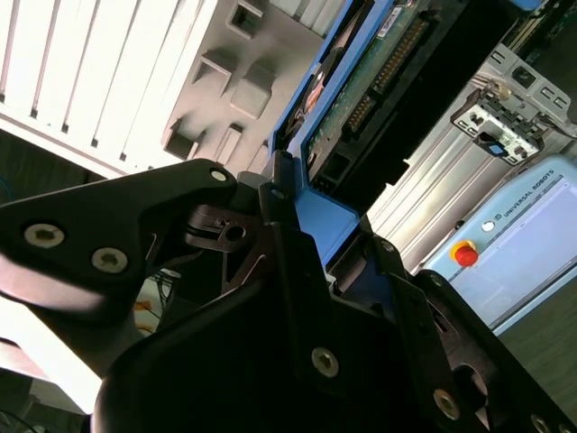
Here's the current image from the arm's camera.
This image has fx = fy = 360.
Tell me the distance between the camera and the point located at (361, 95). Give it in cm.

roughly 12.5 centimeters

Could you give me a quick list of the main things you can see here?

Black gripper, blue-framed device with circuit board, grey plastic fixture, ridged metal surfaces, touchscreen panel with red button

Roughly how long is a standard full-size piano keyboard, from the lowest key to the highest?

About 1.2 metres

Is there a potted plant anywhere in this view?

No, there isn't one.

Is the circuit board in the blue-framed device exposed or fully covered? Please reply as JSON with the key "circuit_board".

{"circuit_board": "exposed"}

